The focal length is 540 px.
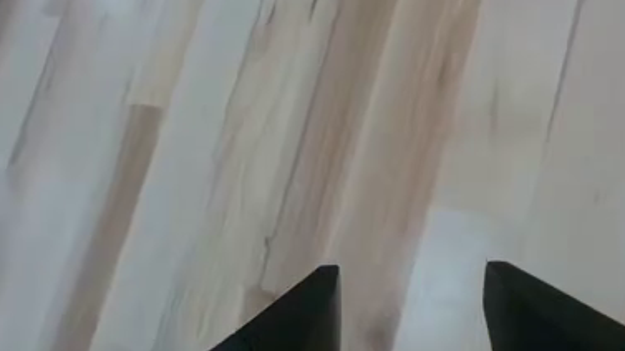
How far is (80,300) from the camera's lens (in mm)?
326

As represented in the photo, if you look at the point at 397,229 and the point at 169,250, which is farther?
the point at 169,250

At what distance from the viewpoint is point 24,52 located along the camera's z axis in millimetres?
420

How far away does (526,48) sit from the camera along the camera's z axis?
23.8 cm

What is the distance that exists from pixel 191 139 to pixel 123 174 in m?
0.05

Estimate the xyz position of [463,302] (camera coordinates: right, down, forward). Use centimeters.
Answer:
(6.4, 5.4, 22.2)

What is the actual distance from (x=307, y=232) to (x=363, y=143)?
52 millimetres

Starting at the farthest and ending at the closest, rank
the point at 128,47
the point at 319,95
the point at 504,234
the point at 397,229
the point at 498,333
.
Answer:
the point at 128,47 → the point at 319,95 → the point at 397,229 → the point at 504,234 → the point at 498,333

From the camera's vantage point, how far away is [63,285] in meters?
0.34

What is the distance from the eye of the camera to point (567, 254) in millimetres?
207

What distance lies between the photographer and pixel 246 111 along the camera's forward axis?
30.5 centimetres

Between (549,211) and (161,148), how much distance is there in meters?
0.22

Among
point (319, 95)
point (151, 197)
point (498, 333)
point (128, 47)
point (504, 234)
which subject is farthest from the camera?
point (128, 47)

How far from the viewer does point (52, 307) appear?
335mm

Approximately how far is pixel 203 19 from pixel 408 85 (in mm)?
148

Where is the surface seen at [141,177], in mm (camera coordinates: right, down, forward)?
(-101, 2, 329)

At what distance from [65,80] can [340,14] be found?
210 millimetres

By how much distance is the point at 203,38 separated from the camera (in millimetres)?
336

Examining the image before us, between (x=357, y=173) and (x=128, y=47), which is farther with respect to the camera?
(x=128, y=47)

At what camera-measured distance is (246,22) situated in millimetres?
323

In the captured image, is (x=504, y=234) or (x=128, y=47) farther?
(x=128, y=47)

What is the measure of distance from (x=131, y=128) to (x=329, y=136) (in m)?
0.14

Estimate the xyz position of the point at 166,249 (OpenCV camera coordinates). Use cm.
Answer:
(-8.0, 4.1, 30.6)
